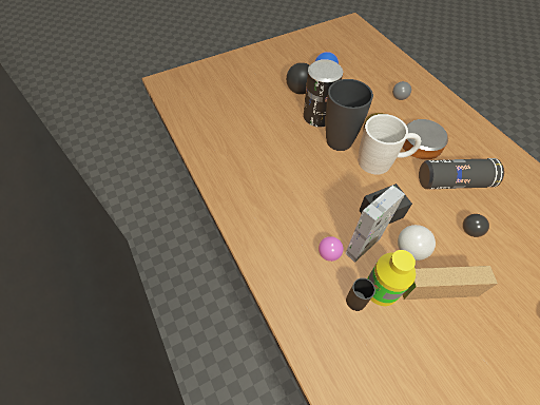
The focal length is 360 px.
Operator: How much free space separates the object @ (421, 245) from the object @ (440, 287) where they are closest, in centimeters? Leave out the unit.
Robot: 2.7
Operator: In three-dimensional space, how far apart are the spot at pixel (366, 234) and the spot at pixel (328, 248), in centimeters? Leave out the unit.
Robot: 7.3
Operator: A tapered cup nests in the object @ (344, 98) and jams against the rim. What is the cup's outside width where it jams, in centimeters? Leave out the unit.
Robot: 7.3
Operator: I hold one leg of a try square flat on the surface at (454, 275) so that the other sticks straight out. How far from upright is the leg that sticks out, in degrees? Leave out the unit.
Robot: 0
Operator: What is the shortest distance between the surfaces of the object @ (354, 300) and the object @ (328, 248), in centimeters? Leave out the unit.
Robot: 5.1
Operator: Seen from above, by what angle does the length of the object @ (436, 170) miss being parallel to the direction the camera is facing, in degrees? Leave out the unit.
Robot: 87
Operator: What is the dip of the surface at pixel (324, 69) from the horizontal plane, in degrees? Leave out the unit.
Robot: 0
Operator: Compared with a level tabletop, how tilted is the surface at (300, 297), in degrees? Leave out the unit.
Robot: 0
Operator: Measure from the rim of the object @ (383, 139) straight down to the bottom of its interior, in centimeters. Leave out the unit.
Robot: 8.7
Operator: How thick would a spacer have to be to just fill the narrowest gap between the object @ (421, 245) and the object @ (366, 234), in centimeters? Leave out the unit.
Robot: 2.4
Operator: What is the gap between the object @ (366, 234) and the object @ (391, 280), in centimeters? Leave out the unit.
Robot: 3.1
